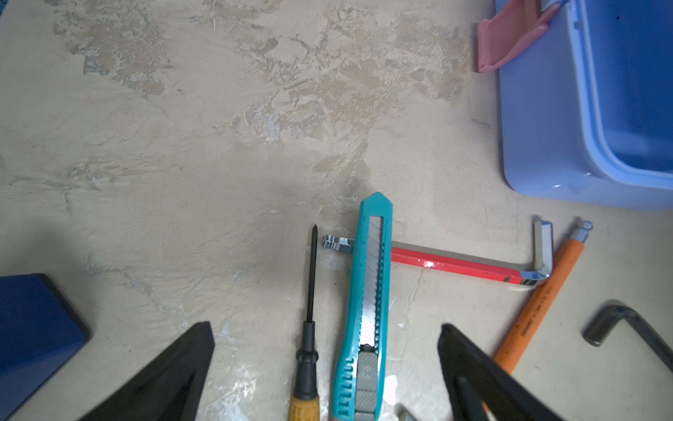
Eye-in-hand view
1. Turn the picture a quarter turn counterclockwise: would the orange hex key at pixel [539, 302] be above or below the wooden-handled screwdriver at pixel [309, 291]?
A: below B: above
B
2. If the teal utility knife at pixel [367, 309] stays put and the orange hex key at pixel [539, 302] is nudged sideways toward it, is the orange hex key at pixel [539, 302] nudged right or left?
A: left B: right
A
